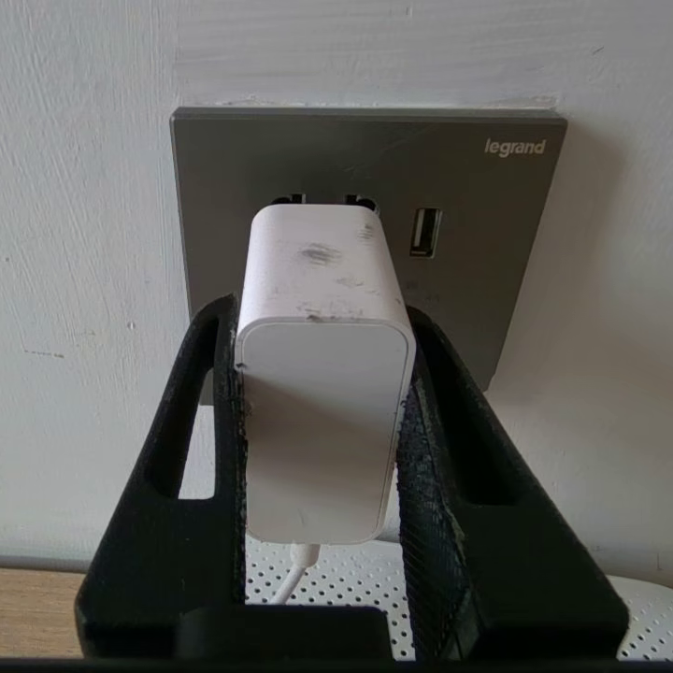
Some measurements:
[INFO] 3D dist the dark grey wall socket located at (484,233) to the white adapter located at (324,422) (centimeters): 6.4
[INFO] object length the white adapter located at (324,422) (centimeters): 7.2
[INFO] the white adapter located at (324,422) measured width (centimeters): 3.0
